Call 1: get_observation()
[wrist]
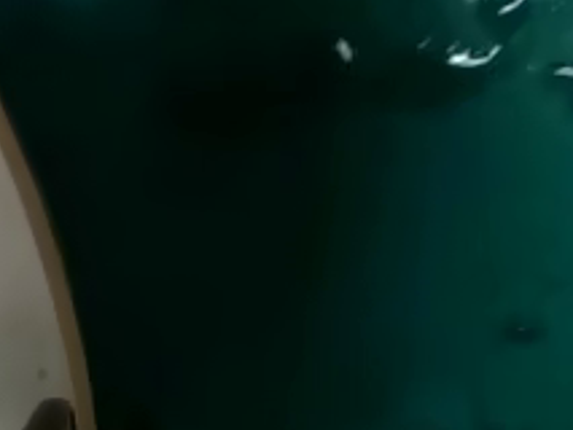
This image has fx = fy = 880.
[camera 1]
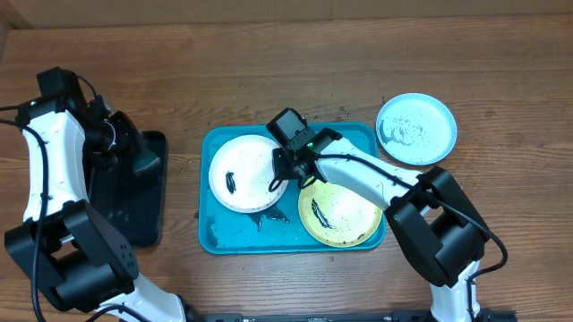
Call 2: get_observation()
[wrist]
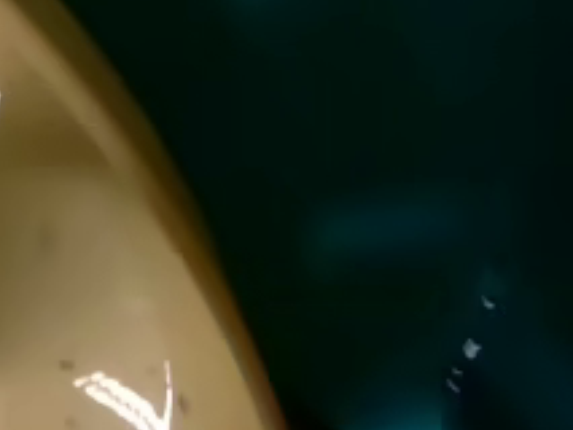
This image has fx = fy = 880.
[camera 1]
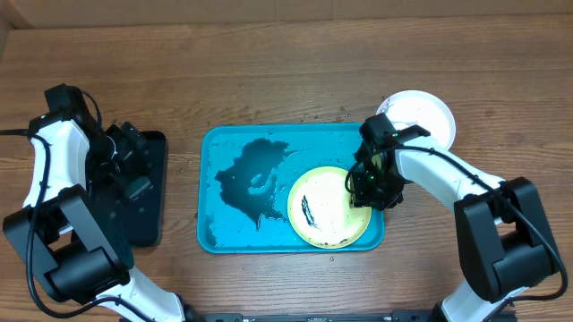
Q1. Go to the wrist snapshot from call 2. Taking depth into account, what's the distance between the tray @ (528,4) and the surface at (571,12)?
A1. 3 millimetres

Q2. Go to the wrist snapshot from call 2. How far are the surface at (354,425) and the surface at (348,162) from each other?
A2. 34 millimetres

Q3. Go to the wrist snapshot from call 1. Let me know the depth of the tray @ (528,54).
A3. 97 millimetres

